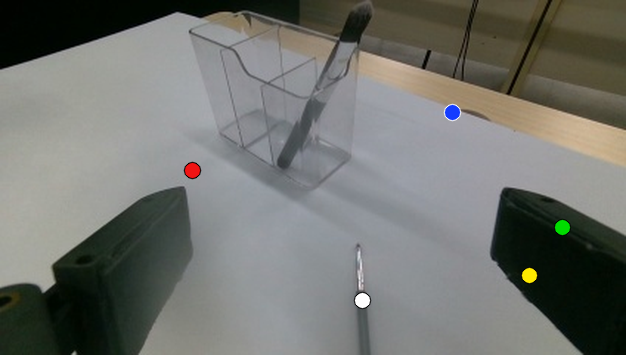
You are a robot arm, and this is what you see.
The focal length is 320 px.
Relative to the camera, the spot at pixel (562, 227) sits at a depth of 6.7 centimeters.
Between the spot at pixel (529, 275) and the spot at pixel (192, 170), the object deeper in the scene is the spot at pixel (192, 170).
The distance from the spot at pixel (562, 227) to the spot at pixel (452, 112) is 29.2 centimeters.
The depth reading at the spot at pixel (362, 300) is 19.2 centimeters.
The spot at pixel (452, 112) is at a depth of 33.2 centimeters.
